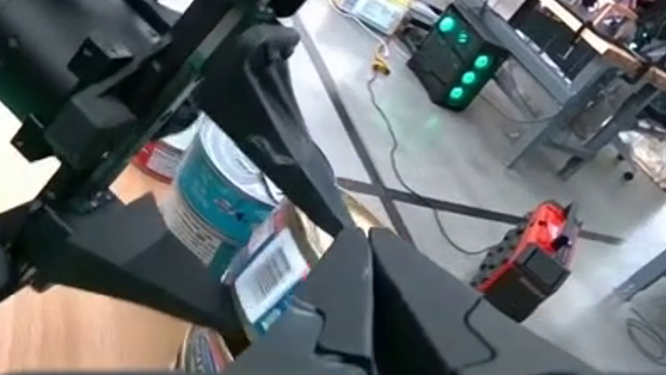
**Question:** Let me know the depth of the tin at (217, 207).
a. 0.14 m
b. 0.29 m
**Answer:** b

**Question:** Which has the larger distance to the camera, the surface at (58, 2) or the surface at (419, 242)?
a. the surface at (419, 242)
b. the surface at (58, 2)
**Answer:** a

**Question:** depth from camera for the surface at (562, 135)
a. 5.78 m
b. 3.32 m
**Answer:** b

**Question:** Is the separation between the surface at (135, 164) and the camera under 0.7 m?
a. No
b. Yes
**Answer:** b

**Question:** How far away does the surface at (590, 123) sit from the point where this was shot?
a. 0.99 m
b. 3.43 m
c. 1.85 m
d. 0.54 m
**Answer:** b

**Question:** How do the surface at (588, 328) and the surface at (651, 63) compare, which is closer to the camera?
a. the surface at (651, 63)
b. the surface at (588, 328)
**Answer:** b

